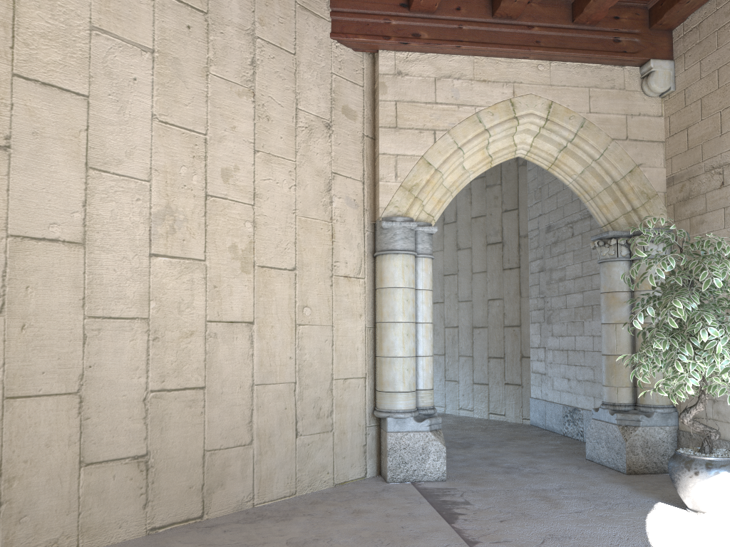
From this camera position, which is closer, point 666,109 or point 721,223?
point 721,223

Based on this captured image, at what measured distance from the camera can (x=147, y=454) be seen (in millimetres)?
3054

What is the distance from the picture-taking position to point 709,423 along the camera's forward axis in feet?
13.6

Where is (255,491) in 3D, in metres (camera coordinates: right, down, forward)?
(-0.62, 1.06, 3.55)

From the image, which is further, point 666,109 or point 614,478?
point 666,109

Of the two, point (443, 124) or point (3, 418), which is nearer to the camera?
point (3, 418)

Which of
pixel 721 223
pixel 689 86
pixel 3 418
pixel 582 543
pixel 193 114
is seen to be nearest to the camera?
pixel 3 418

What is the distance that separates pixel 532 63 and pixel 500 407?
4082 mm

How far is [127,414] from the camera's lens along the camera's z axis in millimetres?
2983

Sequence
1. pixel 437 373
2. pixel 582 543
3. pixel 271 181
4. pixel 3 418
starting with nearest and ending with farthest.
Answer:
pixel 3 418, pixel 582 543, pixel 271 181, pixel 437 373

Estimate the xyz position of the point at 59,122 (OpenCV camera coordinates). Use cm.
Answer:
(-135, -80, 279)

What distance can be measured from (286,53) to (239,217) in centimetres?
113

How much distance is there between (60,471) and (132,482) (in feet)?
1.17

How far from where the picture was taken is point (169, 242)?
3.19 meters

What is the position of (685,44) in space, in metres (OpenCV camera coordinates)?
(2.23, -1.80, 4.40)

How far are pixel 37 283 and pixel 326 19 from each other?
2583 mm

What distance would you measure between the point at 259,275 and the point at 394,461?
153cm

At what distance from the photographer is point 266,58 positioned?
3.74 meters

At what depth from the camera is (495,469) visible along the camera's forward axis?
4.58 metres

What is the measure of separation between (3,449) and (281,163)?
2125 millimetres

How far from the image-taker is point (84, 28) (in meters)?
2.90

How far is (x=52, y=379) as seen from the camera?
272 cm

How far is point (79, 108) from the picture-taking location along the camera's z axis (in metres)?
2.86
